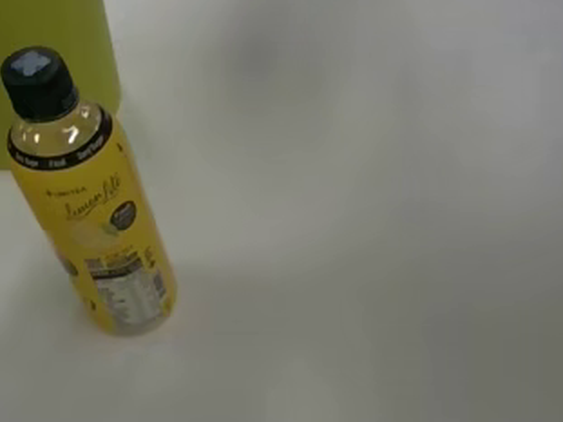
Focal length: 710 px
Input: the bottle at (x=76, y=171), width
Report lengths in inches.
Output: 2.3 inches
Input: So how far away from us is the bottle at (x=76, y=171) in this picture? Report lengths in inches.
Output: 14.2 inches
